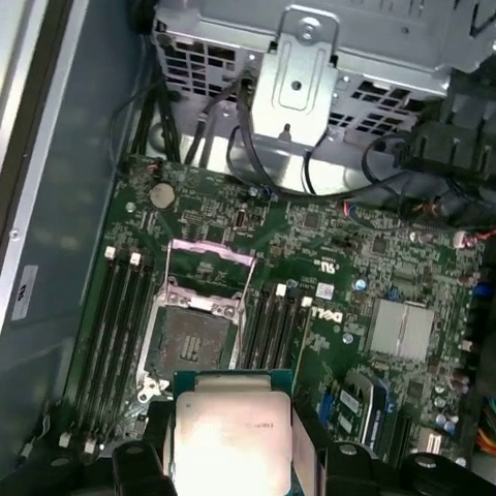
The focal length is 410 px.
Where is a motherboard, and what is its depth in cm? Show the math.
Position in the image: (218, 274)
Opposite edges: (87, 297), (455, 371)
Size in pixels = √((455 - 87)² + (371 - 297)²) = 375 px
Real size ≈ 30.1 cm
Depth = focal length × real size / size in pixels = 410 × 30.1 / 375 = 32.9 cm
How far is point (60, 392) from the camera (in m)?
0.325
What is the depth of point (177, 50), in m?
0.282
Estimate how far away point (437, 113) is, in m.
0.263
